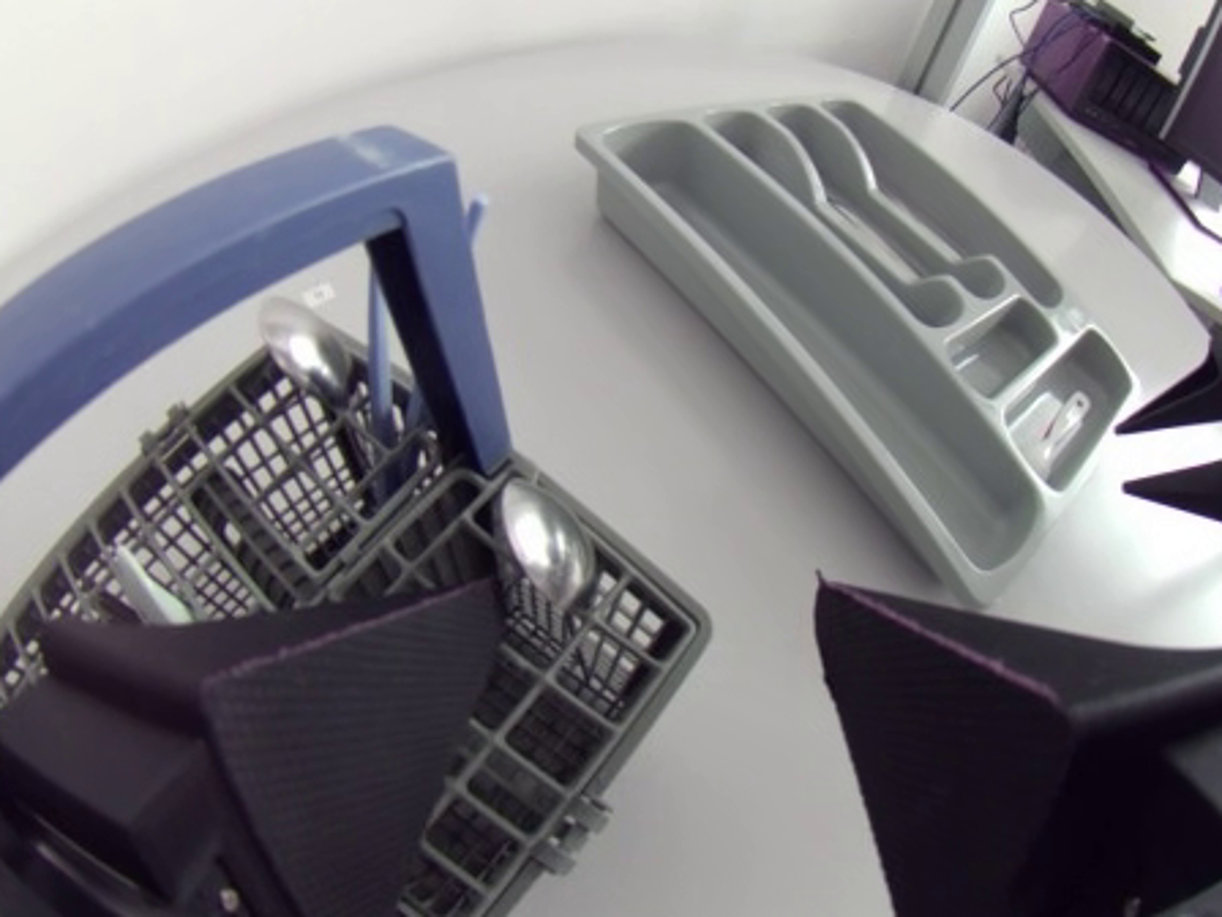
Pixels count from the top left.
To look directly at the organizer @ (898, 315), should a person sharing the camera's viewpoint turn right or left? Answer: Right.
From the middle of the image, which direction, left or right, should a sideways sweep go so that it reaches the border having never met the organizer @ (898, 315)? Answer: Left.
